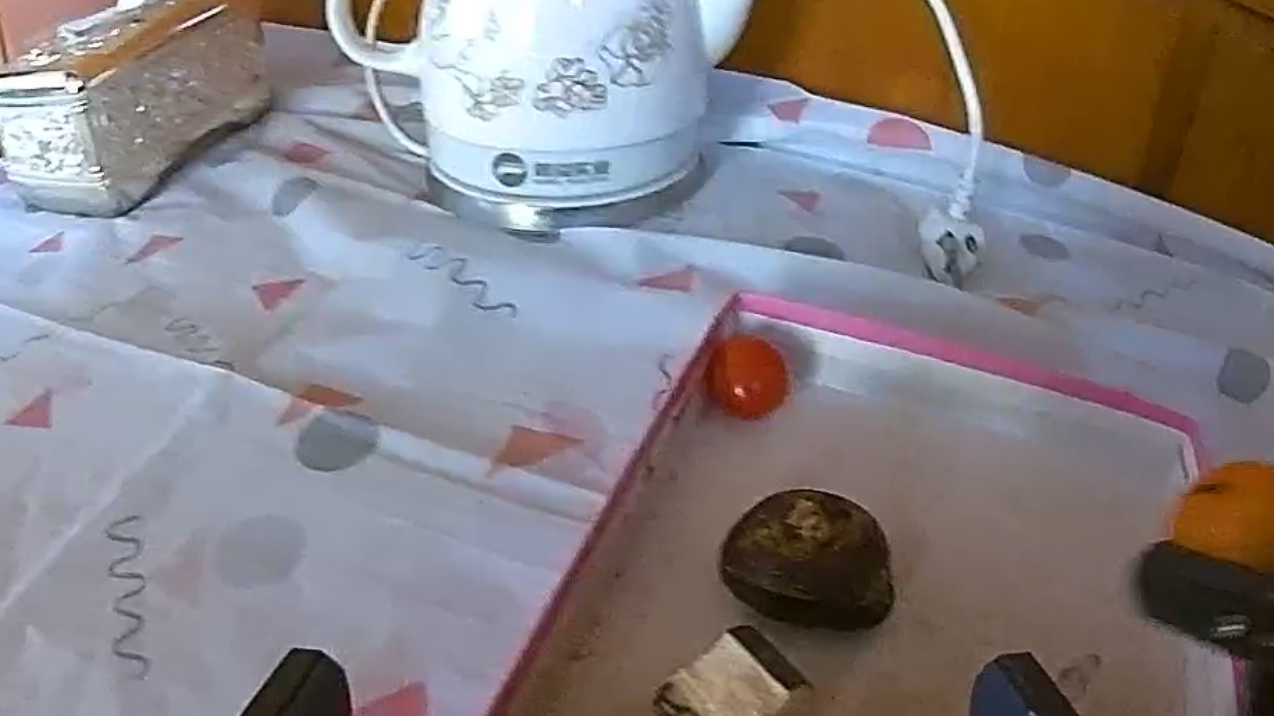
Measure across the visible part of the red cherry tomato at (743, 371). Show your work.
True size ≈ 2.9 cm
Opposite edges: (718, 346), (778, 406)
Size in the image = √((778 - 718)² + (406 - 346)²) = 85 px
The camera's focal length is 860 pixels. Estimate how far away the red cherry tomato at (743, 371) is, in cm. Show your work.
Depth = focal length × true size / size in the image = 860 × 2.9 / 85 = 29.3 cm
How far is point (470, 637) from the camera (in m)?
0.227
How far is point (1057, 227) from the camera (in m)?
0.447
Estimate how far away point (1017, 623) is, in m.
0.236
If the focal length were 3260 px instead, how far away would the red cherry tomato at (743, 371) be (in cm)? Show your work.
Depth = focal length × true size / size in the image = 3260 × 2.9 / 85 = 111.2 cm
